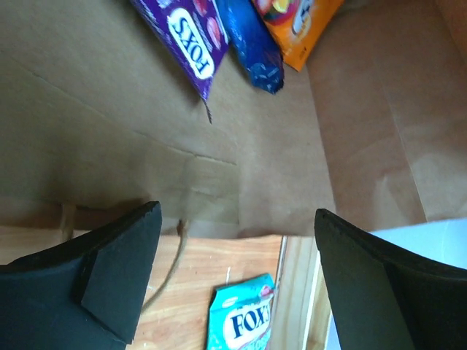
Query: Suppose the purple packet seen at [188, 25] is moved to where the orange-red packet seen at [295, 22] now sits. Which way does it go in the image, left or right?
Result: right
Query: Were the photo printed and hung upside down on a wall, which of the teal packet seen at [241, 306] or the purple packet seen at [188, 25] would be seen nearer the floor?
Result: the purple packet
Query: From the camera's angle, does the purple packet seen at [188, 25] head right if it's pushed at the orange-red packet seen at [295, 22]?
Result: yes
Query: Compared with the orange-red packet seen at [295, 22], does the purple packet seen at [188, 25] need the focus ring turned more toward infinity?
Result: no
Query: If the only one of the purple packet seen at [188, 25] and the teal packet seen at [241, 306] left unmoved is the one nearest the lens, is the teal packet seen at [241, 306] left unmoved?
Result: no
